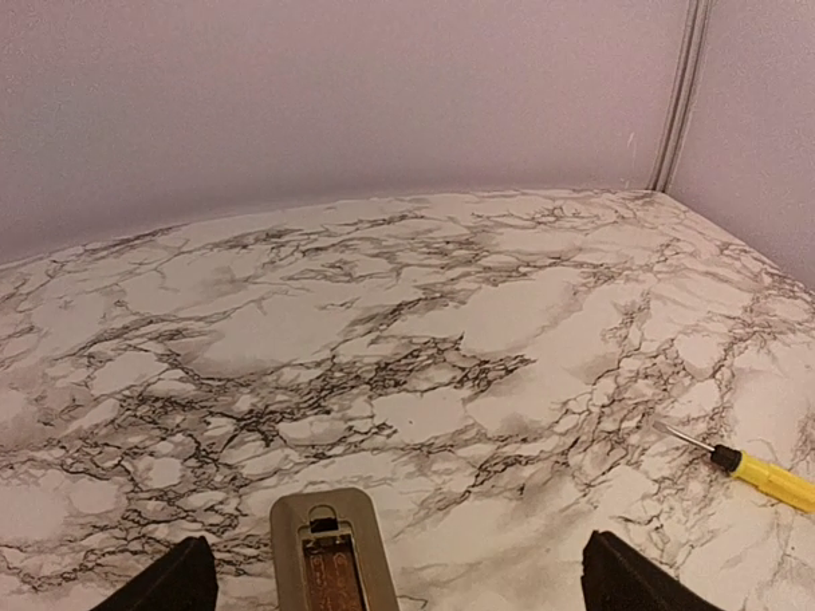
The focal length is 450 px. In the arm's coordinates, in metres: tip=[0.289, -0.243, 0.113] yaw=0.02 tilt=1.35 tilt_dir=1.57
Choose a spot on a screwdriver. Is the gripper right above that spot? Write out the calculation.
Screwdriver: at (766, 476)
Going straight down, the gripper lands: below the picture
Error right in the picture ≈ 0.248 m
Error up in the picture ≈ 0.074 m
Picture right, in the arm's axes = (cos(yaw), sin(yaw)) = (cos(0.02), sin(0.02)) = (1.000, 0.020)
Picture up, in the arm's axes = (-sin(yaw), cos(yaw)) = (-0.020, 1.000)
Move = error right × picture right + error up × picture up = 0.248 × (1.000, 0.020) + 0.074 × (-0.020, 1.000) = (0.247, 0.079) m
New position = tip + move = (0.289, -0.243) + (0.247, 0.079) = (0.536, -0.164) m
Distance to move = √(0.247² + 0.079²) = 0.259 m
Lined up (within 0.02 m)? 0.259 ≥ 0.02, so no
